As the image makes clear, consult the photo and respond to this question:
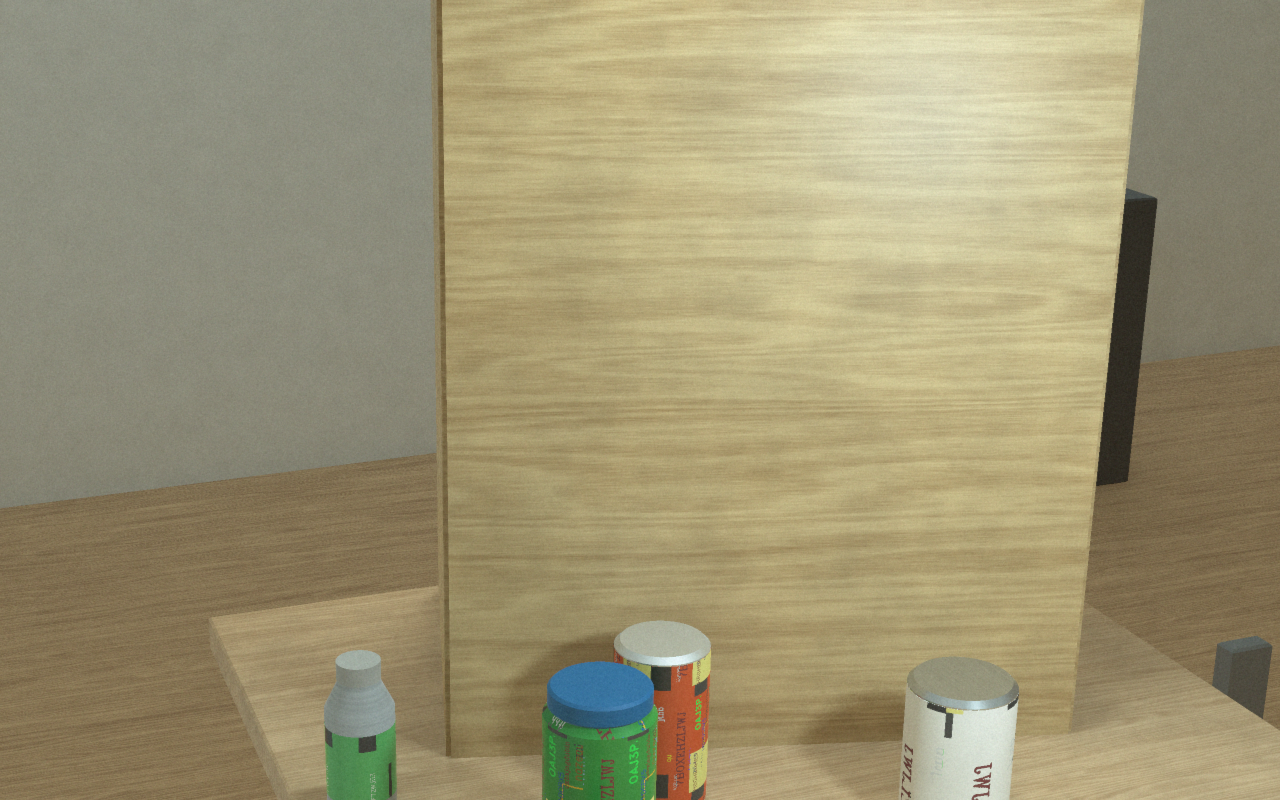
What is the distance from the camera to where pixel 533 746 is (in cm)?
137.6

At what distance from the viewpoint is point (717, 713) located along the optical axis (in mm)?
1385

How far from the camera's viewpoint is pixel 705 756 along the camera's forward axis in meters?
1.30

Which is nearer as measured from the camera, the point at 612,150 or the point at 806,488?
the point at 612,150

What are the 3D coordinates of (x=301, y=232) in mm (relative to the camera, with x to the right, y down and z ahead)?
(-681, -337, 3821)

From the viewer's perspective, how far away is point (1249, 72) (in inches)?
185.45

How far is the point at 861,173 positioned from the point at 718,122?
0.341 ft

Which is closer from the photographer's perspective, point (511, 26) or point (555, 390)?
point (511, 26)

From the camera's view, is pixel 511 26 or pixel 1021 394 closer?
pixel 511 26

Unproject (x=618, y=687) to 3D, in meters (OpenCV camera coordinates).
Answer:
(-0.014, 0.182, 1.200)

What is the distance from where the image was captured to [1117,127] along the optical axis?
4.210ft

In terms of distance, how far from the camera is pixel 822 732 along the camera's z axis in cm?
140.1

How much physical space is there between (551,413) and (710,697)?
0.25 metres

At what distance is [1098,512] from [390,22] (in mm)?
1725

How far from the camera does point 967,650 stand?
4.573ft

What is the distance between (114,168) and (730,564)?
8.466 feet

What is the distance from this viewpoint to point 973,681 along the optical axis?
1.26 m
